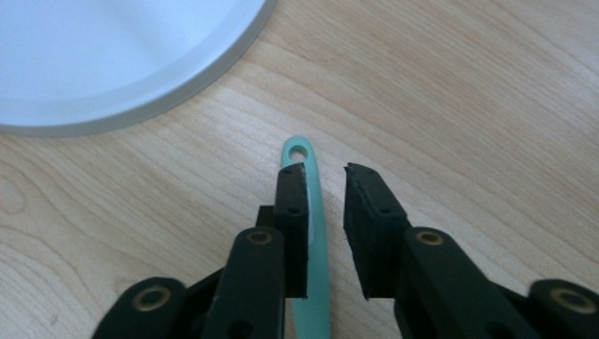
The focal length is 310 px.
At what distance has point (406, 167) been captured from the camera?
0.455 ft

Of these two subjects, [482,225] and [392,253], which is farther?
[482,225]

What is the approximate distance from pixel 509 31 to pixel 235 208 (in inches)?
6.44

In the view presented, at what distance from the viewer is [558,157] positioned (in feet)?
0.462

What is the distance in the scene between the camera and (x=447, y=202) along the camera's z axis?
0.135 m

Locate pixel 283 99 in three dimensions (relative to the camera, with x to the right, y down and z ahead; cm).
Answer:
(-0.7, -3.3, 14.5)

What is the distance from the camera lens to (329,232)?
131 mm

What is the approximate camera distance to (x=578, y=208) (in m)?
0.135

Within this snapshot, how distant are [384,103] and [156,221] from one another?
4.55 inches

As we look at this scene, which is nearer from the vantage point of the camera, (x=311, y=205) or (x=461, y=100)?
(x=311, y=205)

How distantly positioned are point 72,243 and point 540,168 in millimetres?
207

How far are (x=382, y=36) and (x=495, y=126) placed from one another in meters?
0.070

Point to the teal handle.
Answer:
[311,205]

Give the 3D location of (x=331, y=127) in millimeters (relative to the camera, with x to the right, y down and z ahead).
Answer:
(15, -19, 143)

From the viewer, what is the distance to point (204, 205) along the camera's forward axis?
5.20 inches

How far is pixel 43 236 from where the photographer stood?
126 millimetres

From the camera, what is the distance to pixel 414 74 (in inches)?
5.91

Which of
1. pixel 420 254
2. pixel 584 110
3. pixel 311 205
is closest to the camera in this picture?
pixel 420 254
